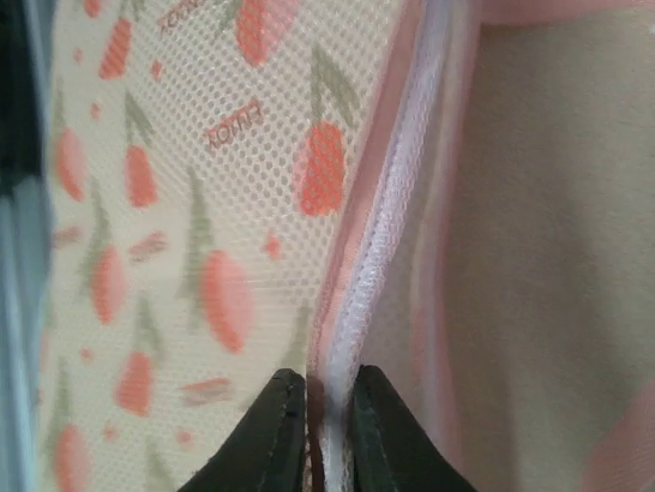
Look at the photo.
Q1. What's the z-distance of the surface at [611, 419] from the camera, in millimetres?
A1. 116 mm

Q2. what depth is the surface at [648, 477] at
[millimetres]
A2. 111 mm

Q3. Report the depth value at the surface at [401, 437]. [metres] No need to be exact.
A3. 0.07 m

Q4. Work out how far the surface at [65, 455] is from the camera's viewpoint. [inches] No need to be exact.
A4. 7 in

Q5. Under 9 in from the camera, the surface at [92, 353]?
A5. yes

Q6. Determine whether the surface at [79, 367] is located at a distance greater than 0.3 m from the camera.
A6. no

